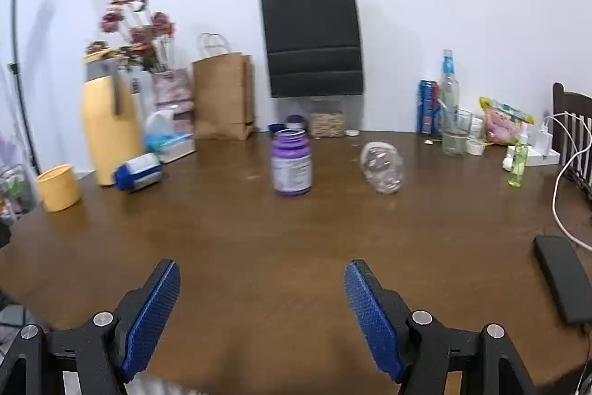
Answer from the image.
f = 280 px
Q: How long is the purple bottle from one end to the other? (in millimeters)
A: approximately 105 mm
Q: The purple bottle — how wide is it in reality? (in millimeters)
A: approximately 62 mm
